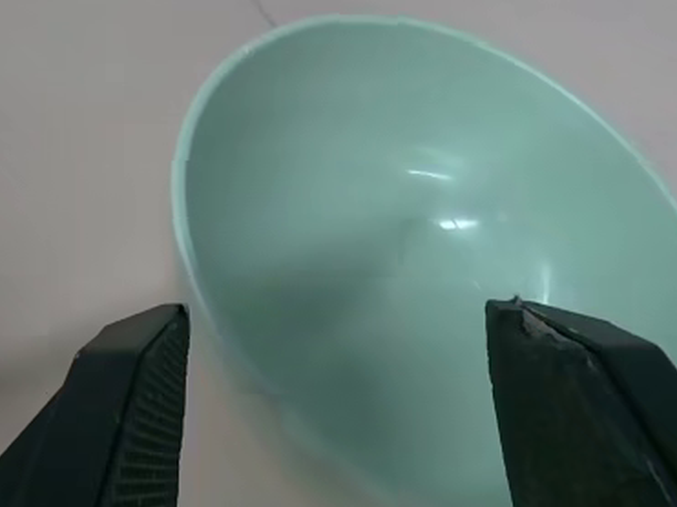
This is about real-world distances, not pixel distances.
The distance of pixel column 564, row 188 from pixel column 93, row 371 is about 18.2 centimetres.
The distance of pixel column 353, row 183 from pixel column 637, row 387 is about 16.1 centimetres.
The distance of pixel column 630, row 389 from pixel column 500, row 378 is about 2.8 centimetres.
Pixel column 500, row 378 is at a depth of 9.8 centimetres.
